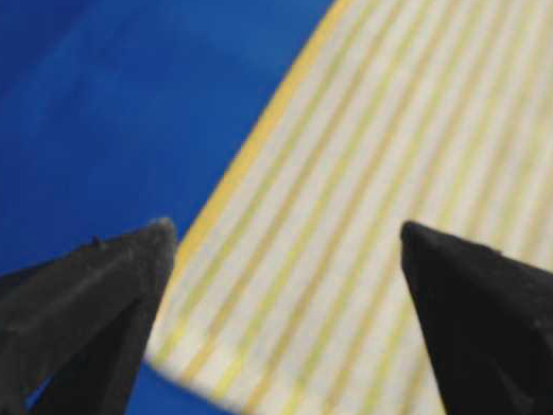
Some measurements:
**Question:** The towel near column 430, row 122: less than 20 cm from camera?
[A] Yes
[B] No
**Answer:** [B] No

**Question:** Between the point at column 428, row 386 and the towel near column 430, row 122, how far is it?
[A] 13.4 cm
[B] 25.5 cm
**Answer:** [A] 13.4 cm

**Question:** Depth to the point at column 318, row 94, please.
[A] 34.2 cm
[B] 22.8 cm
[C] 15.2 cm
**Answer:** [A] 34.2 cm

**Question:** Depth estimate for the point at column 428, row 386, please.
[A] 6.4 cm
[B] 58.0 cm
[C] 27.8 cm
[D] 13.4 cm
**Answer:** [C] 27.8 cm

